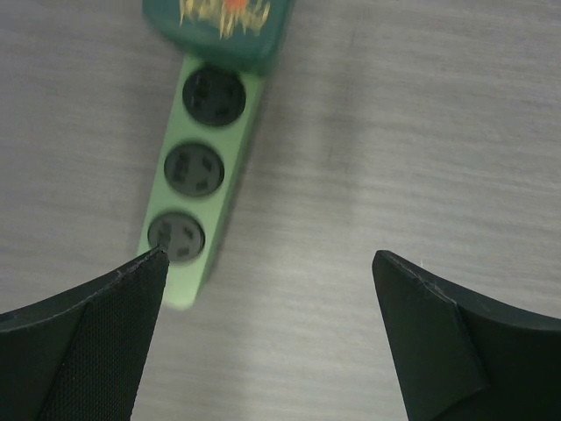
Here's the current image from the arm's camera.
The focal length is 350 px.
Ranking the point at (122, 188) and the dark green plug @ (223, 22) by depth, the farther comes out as the point at (122, 188).
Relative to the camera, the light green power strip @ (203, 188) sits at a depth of 21 centimetres.
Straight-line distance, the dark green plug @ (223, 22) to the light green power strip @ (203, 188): 10 centimetres.
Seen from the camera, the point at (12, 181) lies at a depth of 25 centimetres.
